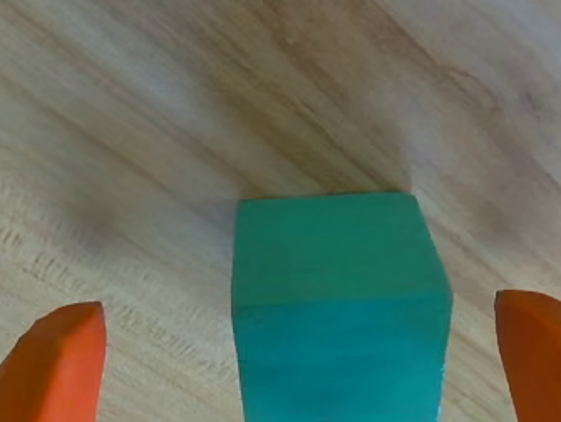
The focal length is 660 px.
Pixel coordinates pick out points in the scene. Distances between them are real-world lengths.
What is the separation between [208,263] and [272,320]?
0.045 meters

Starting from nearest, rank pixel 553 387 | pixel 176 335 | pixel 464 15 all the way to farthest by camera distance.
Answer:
pixel 553 387
pixel 464 15
pixel 176 335

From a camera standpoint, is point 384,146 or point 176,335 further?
point 176,335

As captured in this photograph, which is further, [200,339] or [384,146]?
[200,339]

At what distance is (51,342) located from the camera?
0.111 metres

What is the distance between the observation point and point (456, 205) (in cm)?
15.5

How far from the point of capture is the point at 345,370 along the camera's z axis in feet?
0.413

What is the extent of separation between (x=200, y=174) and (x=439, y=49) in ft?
0.186

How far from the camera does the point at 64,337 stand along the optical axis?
0.113 metres

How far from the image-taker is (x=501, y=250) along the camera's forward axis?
0.161 metres

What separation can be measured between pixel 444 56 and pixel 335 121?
1.00 inches

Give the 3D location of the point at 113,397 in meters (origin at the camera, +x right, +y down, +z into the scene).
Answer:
(-0.048, 0.054, 0.183)

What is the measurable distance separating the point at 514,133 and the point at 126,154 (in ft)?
0.278

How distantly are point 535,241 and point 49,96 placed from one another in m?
0.116

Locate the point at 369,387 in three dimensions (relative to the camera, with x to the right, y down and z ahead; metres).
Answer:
(0.018, 0.035, 0.128)

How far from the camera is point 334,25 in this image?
5.28 inches

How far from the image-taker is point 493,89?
14.1cm

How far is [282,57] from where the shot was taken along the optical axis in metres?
0.137

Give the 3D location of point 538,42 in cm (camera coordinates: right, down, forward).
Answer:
(5.1, -3.3, 13.7)

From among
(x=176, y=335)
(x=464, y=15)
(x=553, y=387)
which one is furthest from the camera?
(x=176, y=335)

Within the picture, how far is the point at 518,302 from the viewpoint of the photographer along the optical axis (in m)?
0.130

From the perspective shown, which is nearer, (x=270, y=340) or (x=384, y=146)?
(x=270, y=340)
